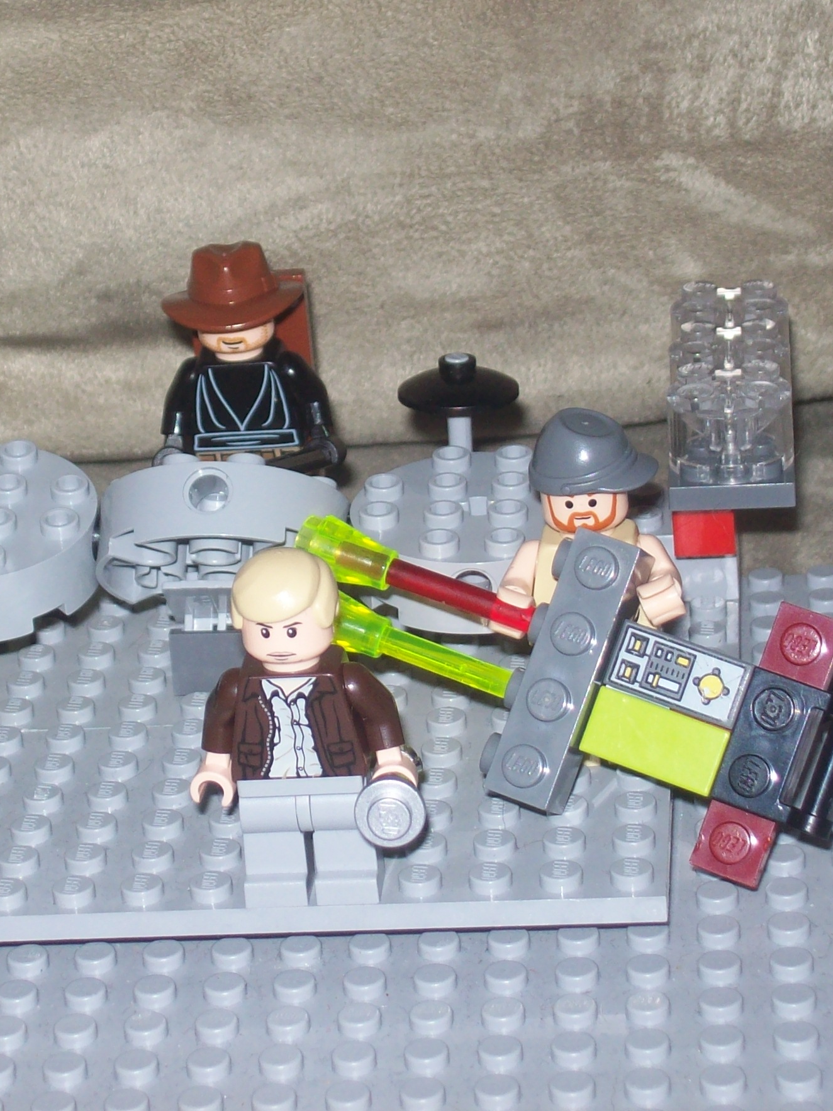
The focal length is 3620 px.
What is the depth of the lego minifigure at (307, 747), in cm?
40.5
